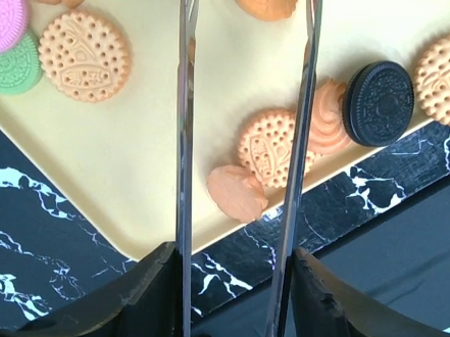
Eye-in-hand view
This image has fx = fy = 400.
Prompt: The black sandwich cookie @ (378, 102) is the goal: which vertical direction on screen gets the orange cookie @ (83, 48) there?
Response: Down.

Prompt: Say right or left: where are the gripper jaws relative to the orange cookie @ (83, 48) in the photo?
Response: Right.

Prompt: Is a 0.2 meters forward movement of the gripper going to overshoot the yellow tray @ (108, 152) with the fingertips? (yes/no)
Response: Yes.

Prompt: If the gripper moves 0.054 meters forward, will its fingertips undershoot the black sandwich cookie @ (378, 102)? (yes/no)
Response: Yes.

Prompt: To line up sideways with the yellow tray @ (108, 152), should the gripper move to the left or to the right?
Response: Left.

